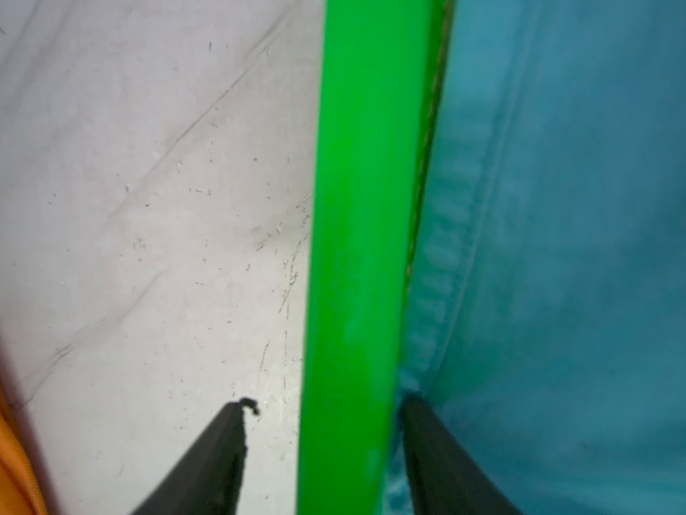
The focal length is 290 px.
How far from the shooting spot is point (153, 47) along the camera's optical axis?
0.500 feet

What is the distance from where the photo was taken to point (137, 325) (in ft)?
0.59

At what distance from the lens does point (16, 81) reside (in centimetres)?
17.4

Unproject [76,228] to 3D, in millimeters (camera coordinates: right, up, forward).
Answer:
(-178, 18, 179)

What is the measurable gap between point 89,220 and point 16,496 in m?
0.22

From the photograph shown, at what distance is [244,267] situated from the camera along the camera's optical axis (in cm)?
16.2

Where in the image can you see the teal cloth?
(582, 267)

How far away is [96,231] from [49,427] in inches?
6.34

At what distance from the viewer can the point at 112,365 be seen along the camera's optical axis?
18.9 cm

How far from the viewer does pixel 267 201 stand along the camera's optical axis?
0.15m

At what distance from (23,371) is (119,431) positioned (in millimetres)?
96

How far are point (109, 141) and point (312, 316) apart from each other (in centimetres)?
17.0

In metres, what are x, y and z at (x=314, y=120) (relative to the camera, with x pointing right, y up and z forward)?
(-0.015, 0.064, 0.144)

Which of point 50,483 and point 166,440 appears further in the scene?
point 50,483

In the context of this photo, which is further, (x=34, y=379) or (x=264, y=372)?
(x=34, y=379)

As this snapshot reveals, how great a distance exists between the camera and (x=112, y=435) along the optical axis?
0.652 ft

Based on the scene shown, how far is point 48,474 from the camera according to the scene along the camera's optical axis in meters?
0.22

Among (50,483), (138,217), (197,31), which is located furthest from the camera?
(50,483)
